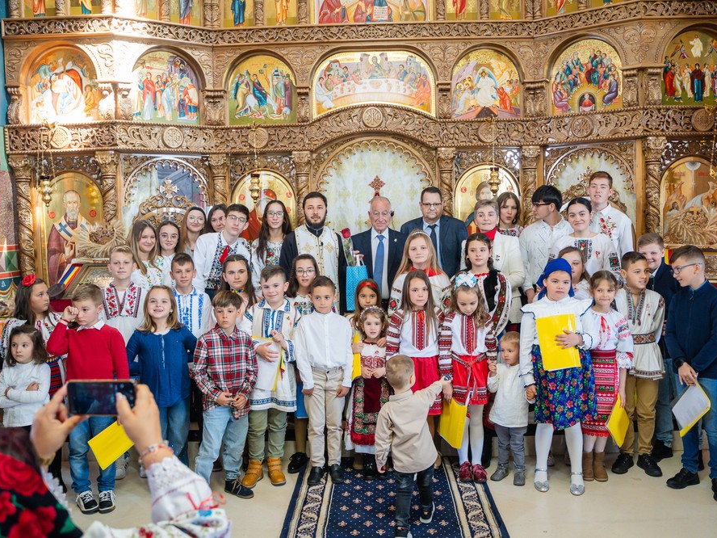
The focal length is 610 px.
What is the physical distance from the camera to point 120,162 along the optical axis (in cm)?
874

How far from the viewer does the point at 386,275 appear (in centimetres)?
645

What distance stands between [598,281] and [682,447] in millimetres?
2066

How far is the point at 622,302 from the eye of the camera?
17.6ft

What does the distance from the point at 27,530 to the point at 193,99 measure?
8.17m

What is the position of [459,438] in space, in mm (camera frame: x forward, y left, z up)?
(4976, -825, -1386)

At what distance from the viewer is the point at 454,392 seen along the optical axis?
16.7 feet

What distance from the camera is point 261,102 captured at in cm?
931

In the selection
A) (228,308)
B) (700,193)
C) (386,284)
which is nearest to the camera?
(228,308)

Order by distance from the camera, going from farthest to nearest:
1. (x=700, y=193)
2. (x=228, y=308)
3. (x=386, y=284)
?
1. (x=700, y=193)
2. (x=386, y=284)
3. (x=228, y=308)

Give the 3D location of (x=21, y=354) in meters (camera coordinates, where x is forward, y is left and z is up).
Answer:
(4.81, 2.64, -0.67)

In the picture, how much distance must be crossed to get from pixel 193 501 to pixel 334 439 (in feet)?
10.6

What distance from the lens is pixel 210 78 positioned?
9.20 metres

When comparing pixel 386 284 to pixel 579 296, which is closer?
pixel 579 296

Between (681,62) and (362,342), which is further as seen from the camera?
(681,62)

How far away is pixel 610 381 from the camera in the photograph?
5.06m

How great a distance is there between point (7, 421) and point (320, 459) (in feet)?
8.19

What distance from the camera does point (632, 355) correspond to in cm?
514

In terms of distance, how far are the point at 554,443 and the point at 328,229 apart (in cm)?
306

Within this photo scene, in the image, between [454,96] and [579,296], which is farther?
[454,96]

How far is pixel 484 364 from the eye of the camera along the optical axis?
512 centimetres

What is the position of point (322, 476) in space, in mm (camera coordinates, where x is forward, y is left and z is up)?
(5236, 308, -1780)

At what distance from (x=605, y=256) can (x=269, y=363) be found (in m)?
3.43
